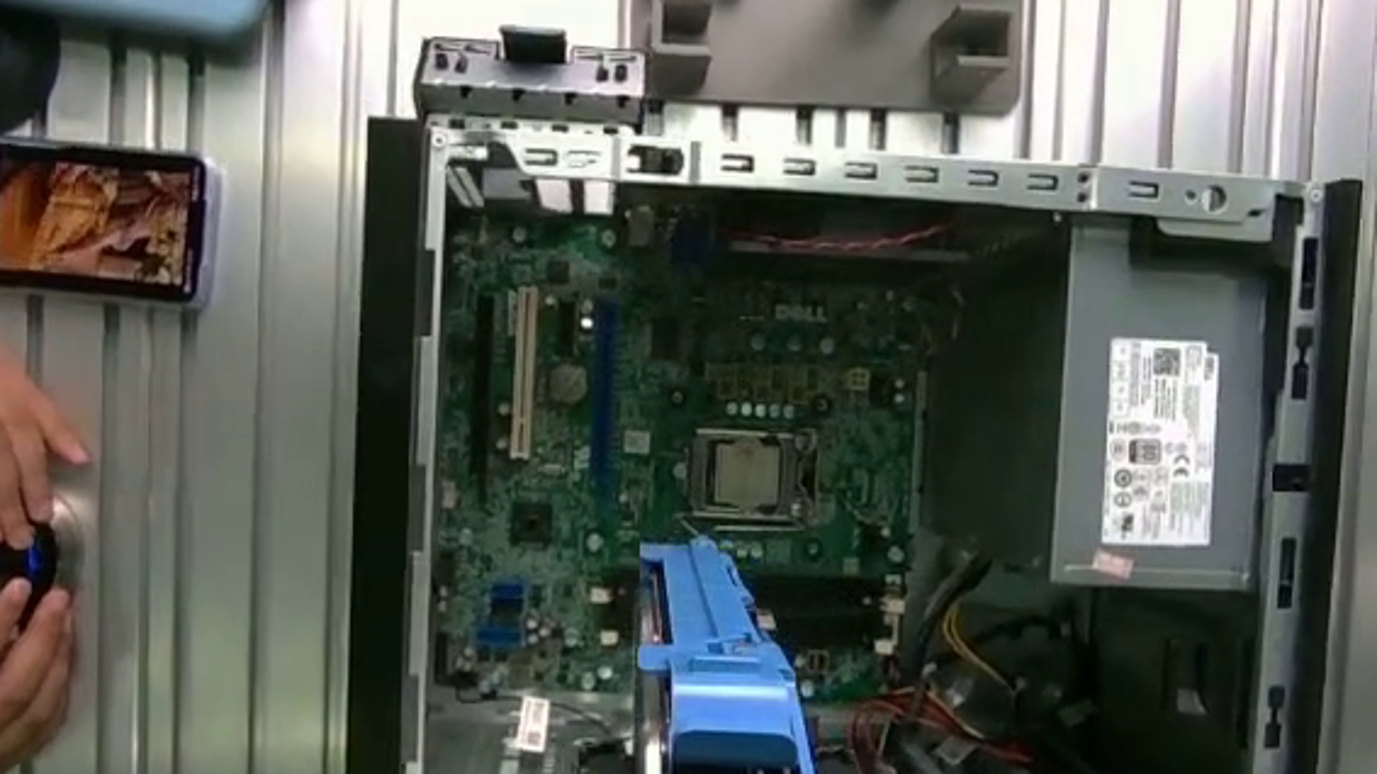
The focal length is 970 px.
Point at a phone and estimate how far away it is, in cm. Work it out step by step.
Pixel: (3, 212)
Opposite edges: (43, 287), (57, 142)
Size in pixels = √((57 - 43)² + (287 - 142)²) = 146 px
True size ≈ 7.4 cm
Depth = focal length · true size / size in pixels = 970 · 7.4 / 146 = 49.2 cm
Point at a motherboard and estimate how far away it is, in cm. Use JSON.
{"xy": [658, 378], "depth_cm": 49.9}
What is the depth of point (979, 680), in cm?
51.9
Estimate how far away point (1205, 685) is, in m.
0.371
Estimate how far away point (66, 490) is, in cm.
50.2
